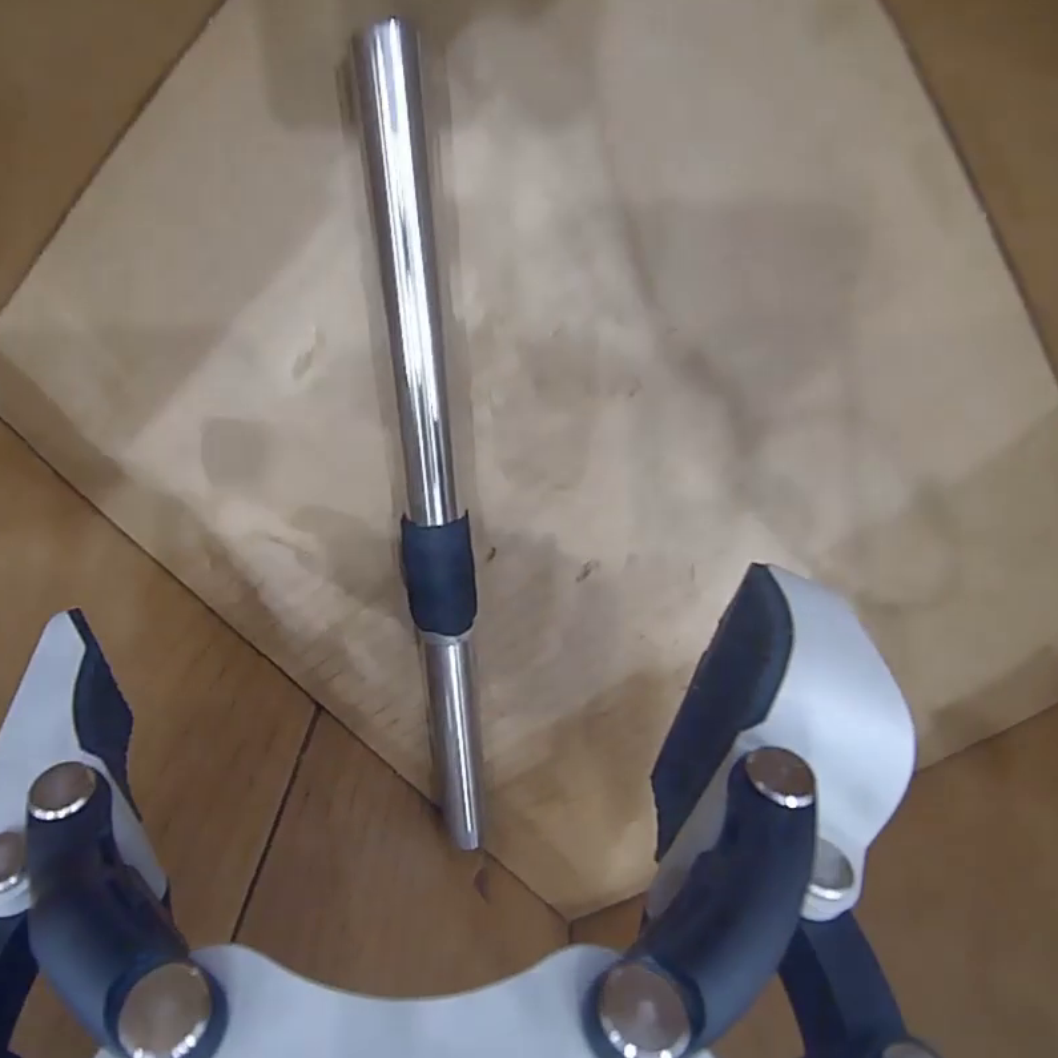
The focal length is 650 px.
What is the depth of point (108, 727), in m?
0.098
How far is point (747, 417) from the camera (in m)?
0.163
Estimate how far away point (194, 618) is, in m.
0.197
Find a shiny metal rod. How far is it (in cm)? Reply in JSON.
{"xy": [399, 284], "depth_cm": 14.6}
